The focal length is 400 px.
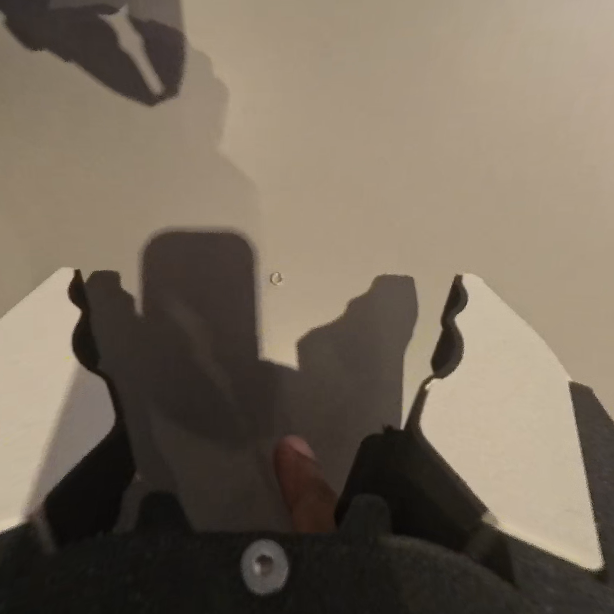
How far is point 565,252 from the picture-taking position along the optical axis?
7.44 inches

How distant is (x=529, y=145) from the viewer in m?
0.196

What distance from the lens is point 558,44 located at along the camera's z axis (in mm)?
208

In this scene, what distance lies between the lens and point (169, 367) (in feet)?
0.523

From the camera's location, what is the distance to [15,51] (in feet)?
0.567

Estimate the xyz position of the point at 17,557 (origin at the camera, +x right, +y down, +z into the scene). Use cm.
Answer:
(-3.9, 3.3, 5.1)

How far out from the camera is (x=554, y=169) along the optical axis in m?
0.196

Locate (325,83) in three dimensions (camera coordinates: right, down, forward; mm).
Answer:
(6, -108, 189)

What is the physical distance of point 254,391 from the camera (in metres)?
0.162

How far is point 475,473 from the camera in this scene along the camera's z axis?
69 millimetres

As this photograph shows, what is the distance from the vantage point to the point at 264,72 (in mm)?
187
